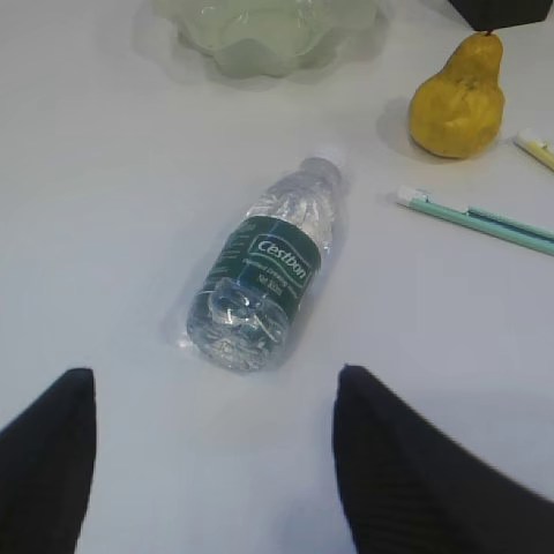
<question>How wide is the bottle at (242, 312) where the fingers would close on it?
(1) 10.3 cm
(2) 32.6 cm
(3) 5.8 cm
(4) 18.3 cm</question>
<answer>(3) 5.8 cm</answer>
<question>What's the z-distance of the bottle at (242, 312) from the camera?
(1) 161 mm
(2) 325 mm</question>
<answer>(2) 325 mm</answer>
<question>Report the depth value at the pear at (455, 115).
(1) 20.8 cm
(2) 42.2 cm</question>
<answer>(2) 42.2 cm</answer>
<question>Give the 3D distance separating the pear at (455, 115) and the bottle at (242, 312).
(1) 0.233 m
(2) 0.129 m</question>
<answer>(1) 0.233 m</answer>
